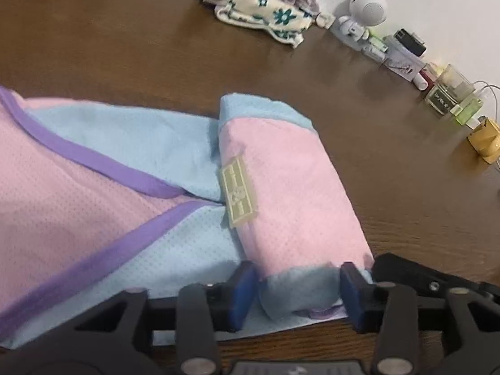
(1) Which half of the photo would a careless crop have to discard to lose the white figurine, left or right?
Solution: right
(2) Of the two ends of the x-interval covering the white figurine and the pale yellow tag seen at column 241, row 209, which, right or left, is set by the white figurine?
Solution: right
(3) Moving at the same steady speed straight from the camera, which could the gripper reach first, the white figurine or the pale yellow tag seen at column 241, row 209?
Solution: the pale yellow tag
